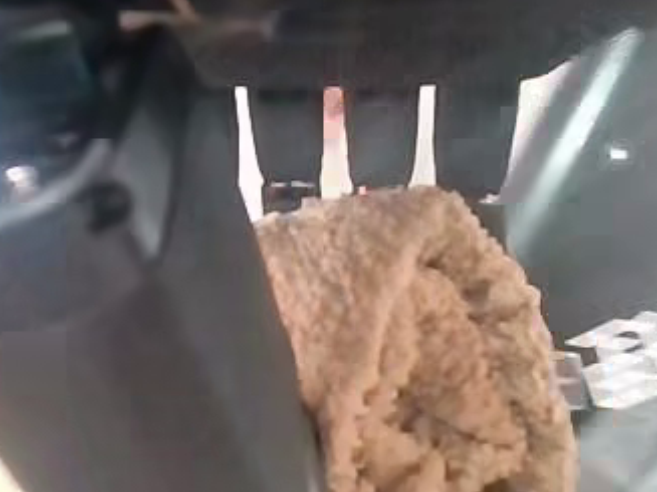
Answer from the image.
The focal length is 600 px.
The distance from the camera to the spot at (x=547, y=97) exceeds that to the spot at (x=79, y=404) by 14.9 cm.
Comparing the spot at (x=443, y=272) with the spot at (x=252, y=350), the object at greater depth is the spot at (x=443, y=272).
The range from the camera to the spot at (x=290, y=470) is 8.5 cm.
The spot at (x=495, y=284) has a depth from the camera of 10.4 cm.
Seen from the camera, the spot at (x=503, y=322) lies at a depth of 10.5 cm.
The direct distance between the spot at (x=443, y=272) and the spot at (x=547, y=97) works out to 13.6 cm.
